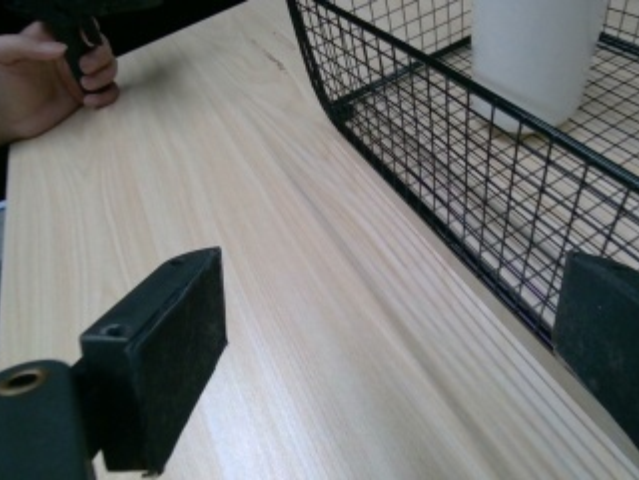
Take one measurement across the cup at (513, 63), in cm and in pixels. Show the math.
Physical span ≈ 6.2 cm
Endpoints: (472, 63), (590, 63)
Apparent span = 590 − 472 = 118 px
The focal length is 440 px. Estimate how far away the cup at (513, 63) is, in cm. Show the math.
Depth = focal length × physical span ÷ apparent span = 440 × 6.2 ÷ 118 = 23.1 cm
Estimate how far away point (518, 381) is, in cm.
18.7
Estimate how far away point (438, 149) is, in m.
0.289
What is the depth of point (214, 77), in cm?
42.7
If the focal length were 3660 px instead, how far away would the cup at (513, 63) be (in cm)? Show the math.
Depth = focal length × physical span ÷ apparent span = 3660 × 6.2 ÷ 118 = 192.3 cm
